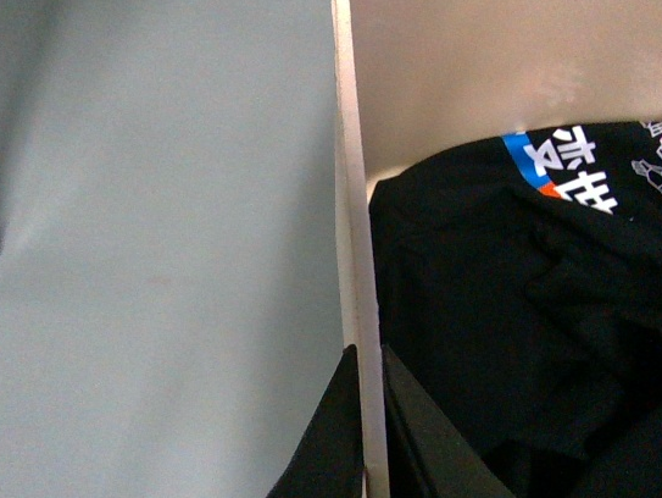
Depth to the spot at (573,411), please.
Approximately 234 mm.
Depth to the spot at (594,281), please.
Approximately 255 mm.
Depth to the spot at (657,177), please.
Approximately 275 mm.
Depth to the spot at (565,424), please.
Approximately 231 mm.
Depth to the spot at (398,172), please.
Approximately 295 mm.
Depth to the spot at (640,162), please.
Approximately 279 mm.
